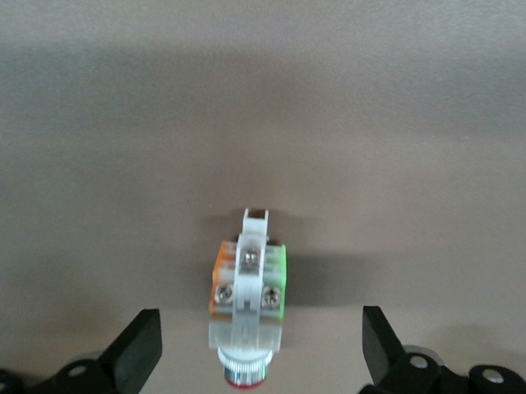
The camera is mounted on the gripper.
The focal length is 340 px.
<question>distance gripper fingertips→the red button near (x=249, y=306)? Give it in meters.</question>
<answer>0.035 m</answer>
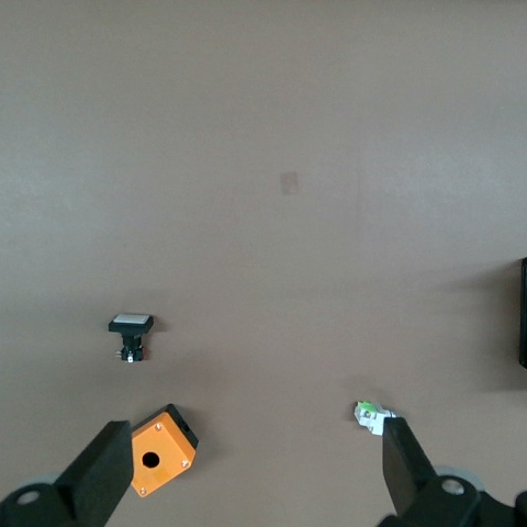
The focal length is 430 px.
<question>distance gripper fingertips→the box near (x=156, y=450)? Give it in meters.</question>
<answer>0.432 m</answer>
